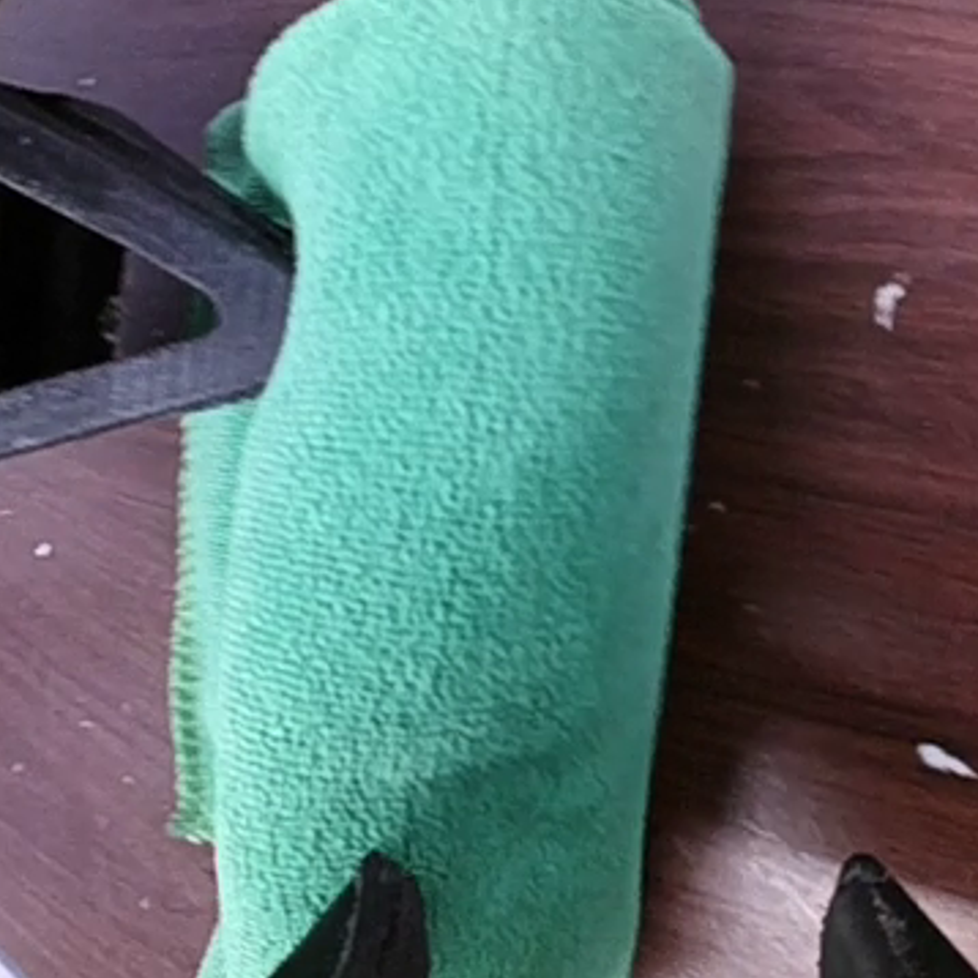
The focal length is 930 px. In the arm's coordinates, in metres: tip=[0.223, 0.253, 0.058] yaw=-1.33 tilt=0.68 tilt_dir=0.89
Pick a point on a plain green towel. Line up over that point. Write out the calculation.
Plain green towel: pixel (430, 550)
Going straight down, the gripper lands at: (754, 788)
Error right in the picture ≈ -0.018 m
Error up in the picture ≈ 0.040 m
Picture right, in the arm's axes = (cos(yaw), sin(yaw)) = (cos(-1.33), sin(-1.33)) = (0.238, -0.971)
Picture up, in the arm's axes = (-sin(yaw), cos(yaw)) = (0.971, 0.238)
Move = error right · picture right + error up · picture up = -0.018 · (0.238, -0.971) + 0.040 · (0.971, 0.238) = (0.035, 0.027) m
Goal = tip + move = (0.223, 0.253) + (0.035, 0.027) = (0.258, 0.280) m
Length of the move = √(0.035² + 0.027²) = 0.044 m
Lined up already (within 0.02 m)? 0.044 ≥ 0.02, so no
